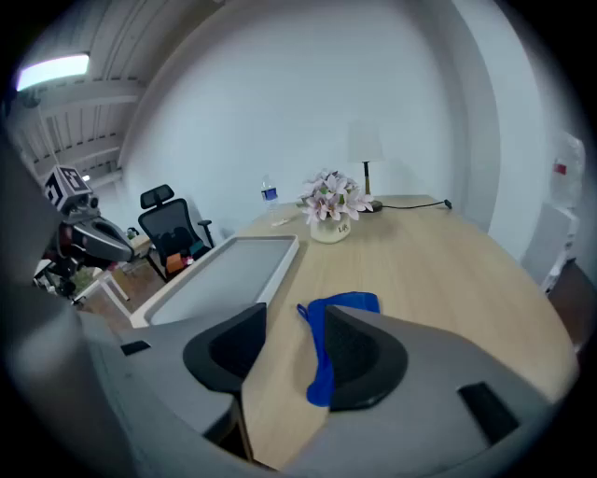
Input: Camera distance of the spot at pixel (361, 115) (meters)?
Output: Its depth is about 0.594 m.
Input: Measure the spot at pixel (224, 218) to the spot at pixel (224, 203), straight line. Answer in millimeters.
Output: Straight line: 174 mm.
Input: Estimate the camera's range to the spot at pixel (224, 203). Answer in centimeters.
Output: The depth is 122.8 cm.
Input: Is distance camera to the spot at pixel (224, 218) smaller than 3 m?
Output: yep
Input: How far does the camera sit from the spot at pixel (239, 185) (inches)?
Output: Estimated at 42.7 in.
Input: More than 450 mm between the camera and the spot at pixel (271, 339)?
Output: nope
